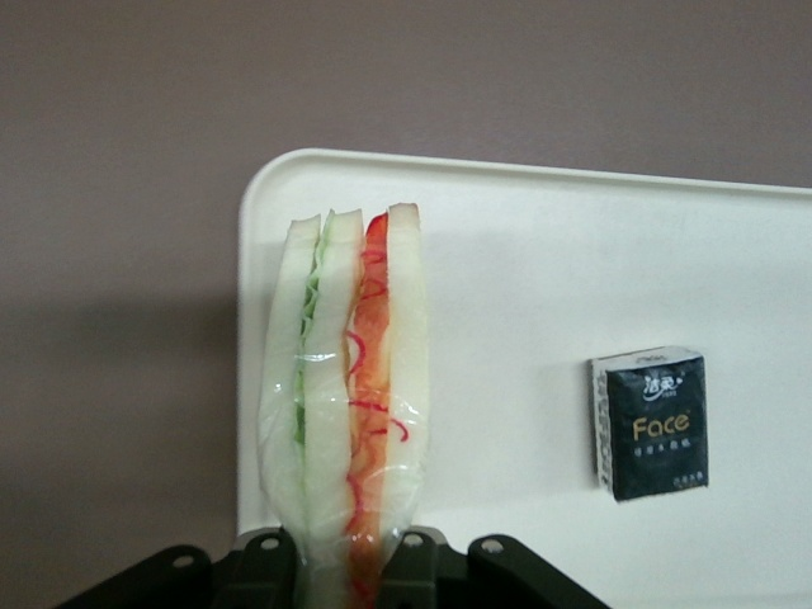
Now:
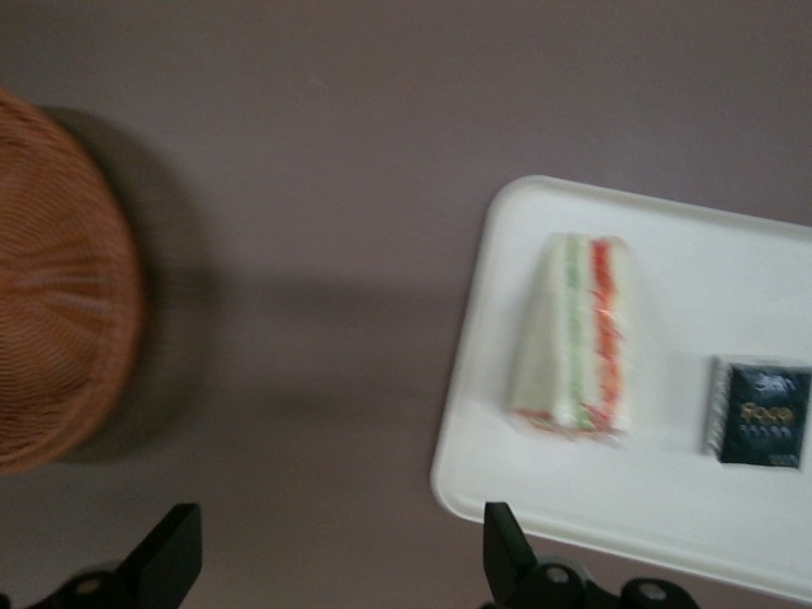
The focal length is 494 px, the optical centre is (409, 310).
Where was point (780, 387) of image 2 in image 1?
[672, 391]
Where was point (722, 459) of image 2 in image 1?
[618, 496]
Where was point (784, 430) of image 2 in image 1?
[685, 443]
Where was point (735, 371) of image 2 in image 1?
[615, 380]
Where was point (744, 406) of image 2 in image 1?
[635, 425]
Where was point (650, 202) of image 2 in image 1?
[469, 167]
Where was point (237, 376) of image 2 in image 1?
out of view
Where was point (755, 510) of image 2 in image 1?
[667, 547]
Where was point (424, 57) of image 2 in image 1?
out of view
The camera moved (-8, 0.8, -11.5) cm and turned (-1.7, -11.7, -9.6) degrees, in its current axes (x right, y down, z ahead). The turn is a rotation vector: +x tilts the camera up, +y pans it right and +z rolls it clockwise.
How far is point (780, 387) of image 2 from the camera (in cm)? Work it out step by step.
Same point in image 1: (672, 391)
Lens distortion: small
Without the rotation = (672, 391) rotated by (1.7, 11.7, 9.6) degrees = (797, 444)
Parallax in y = 444 − 387 = 57 px
Pixels from centre = 444 − 310 = 134 px
Depth = (focal length × move down − pixels from centre × move ahead) ÷ parallax = (494 × 0.8 − 134 × (-11.5)) ÷ 57 = (395.2 − (-1541)) ÷ 57 = 1936.2 ÷ 57 = 34.0 cm
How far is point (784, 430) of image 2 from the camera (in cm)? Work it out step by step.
Same point in image 1: (685, 443)
Lens distortion: small
Without the rotation = (685, 443) rotated by (1.7, 11.7, 9.6) degrees = (802, 505)
Parallax in y = 505 − 430 = 75 px
Pixels from centre = 505 − 310 = 195 px
Depth = (focal length × move down − pixels from centre × move ahead) ÷ parallax = (494 × 0.8 − 195 × (-11.5)) ÷ 75 = (395.2 − (-2242.5)) ÷ 75 = 2637.7 ÷ 75 = 35.2 cm
